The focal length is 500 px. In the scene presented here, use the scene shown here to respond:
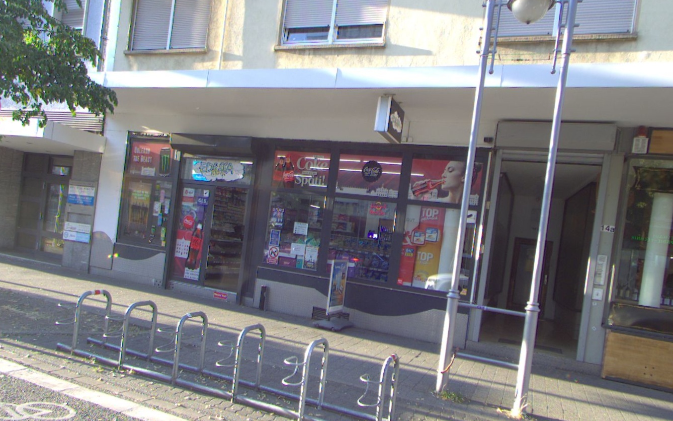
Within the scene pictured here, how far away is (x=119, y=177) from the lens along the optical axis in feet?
37.4

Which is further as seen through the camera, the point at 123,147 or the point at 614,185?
the point at 123,147

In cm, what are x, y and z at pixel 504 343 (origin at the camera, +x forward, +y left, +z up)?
(837, -286, -218)

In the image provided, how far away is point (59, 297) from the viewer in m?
8.34

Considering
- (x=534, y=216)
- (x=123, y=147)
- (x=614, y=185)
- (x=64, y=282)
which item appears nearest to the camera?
(x=614, y=185)

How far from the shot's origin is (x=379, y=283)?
33.0 ft

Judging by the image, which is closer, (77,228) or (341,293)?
(341,293)

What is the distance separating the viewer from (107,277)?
36.9ft

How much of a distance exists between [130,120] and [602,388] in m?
10.5

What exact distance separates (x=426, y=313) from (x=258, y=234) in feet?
11.9

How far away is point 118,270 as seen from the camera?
1113 cm

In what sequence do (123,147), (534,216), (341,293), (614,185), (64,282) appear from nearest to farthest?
(614,185)
(341,293)
(64,282)
(123,147)
(534,216)

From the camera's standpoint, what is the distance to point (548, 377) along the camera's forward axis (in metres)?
6.95

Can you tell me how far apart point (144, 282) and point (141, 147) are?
2.90 meters

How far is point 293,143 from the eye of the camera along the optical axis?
971cm

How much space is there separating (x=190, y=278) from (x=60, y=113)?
215 inches

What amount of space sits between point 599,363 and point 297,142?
631 centimetres

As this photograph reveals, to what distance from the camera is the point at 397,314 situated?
862 centimetres

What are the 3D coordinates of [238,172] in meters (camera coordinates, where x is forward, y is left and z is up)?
(10.20, 2.02, 0.74)

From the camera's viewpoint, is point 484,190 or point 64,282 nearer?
point 484,190

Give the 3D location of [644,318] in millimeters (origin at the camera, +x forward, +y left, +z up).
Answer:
(7195, -4463, -1506)

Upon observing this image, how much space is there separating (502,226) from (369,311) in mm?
4103

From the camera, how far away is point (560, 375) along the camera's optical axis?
7192 mm
